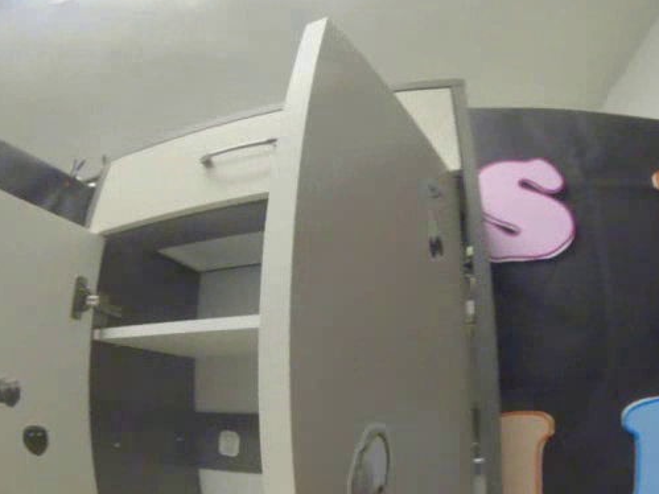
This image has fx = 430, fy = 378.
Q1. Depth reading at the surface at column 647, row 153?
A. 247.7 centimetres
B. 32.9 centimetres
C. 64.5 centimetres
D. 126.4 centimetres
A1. C. 64.5 centimetres

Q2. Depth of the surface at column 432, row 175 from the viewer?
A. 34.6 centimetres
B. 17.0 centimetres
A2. A. 34.6 centimetres

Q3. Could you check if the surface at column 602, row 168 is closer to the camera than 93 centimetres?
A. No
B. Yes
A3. B. Yes

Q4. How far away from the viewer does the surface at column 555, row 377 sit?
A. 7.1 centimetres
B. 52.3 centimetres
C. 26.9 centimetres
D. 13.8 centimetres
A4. B. 52.3 centimetres

